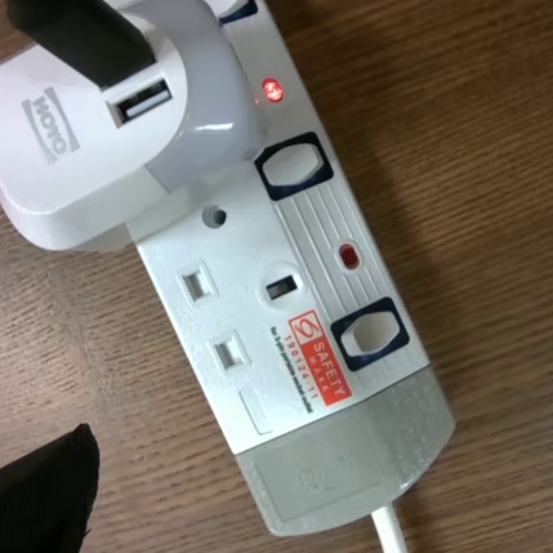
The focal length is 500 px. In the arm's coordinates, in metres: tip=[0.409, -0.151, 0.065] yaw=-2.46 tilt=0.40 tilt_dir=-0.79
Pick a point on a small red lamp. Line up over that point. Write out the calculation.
Small red lamp: pixel (269, 89)
Where the gripper would land: (345, 389)
Offset right in the picture ≈ -0.023 m
Offset up in the picture ≈ 0.088 m
Picture right, in the arm's axes = (cos(yaw), sin(yaw)) = (cos(-2.46), sin(-2.46)) = (-0.777, -0.630)
Picture up, in the arm's axes = (-sin(yaw), cos(yaw)) = (0.630, -0.777)
Move = offset right × picture right + offset up × picture up = -0.023 × (-0.777, -0.630) + 0.088 × (0.630, -0.777) = (0.073, -0.054) m
New position = tip + move = (0.409, -0.151) + (0.073, -0.054) = (0.482, -0.205) m
Distance to move = √(0.073² + (-0.054)²) = 0.091 m
Lined up before the move (within 0.02 m)? 0.091 ≥ 0.02, so no
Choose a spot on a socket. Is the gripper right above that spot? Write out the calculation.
Socket: pixel (298, 324)
Where the gripper would land: (345, 389)
Offset right in the picture ≈ -0.015 m
Offset up in the picture ≈ 0.018 m
Picture right, in the arm's axes = (cos(yaw), sin(yaw)) = (cos(-2.46), sin(-2.46)) = (-0.777, -0.630)
Picture up, in the arm's axes = (-sin(yaw), cos(yaw)) = (0.630, -0.777)
Move = offset right × picture right + offset up × picture up = -0.015 × (-0.777, -0.630) + 0.018 × (0.630, -0.777) = (0.023, -0.005) m
New position = tip + move = (0.409, -0.151) + (0.023, -0.005) = (0.432, -0.156) m
Distance to move = √(0.023² + (-0.005)²) = 0.024 m
Lined up (within 0.02 m)? 0.024 ≥ 0.02, so no
